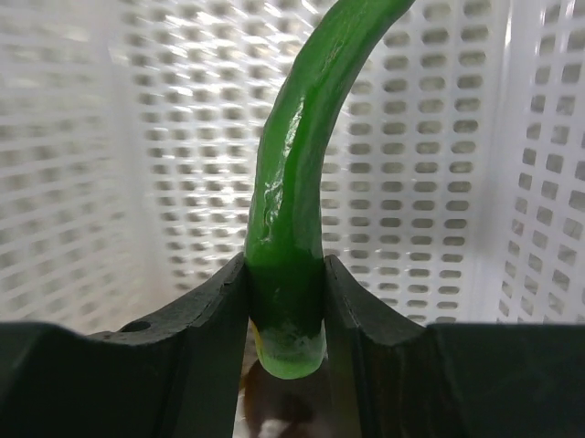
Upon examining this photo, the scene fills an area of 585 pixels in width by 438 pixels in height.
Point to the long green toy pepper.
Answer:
[283, 182]

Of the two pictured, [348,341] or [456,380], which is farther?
[348,341]

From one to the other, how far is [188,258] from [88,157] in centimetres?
7.9

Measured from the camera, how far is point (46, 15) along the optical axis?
15.5cm

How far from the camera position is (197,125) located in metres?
0.188

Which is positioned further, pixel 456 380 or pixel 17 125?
pixel 17 125

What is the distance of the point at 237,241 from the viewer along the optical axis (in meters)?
0.208

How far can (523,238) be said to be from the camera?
15.3cm

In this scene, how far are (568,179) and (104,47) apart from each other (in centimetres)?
21.3

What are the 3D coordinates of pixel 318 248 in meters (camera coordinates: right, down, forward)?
(0.007, 0.011, 0.125)

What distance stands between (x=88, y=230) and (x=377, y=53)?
0.167 m

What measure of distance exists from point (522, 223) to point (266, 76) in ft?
0.438

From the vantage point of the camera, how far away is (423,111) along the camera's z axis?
0.537 ft

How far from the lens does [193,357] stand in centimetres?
7.1

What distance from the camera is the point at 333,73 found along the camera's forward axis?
0.334ft

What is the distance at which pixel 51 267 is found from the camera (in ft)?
0.559

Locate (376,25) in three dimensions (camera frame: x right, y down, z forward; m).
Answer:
(0.021, -0.054, 0.100)

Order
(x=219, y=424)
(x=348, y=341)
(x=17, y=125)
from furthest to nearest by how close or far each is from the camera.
1. (x=17, y=125)
2. (x=219, y=424)
3. (x=348, y=341)
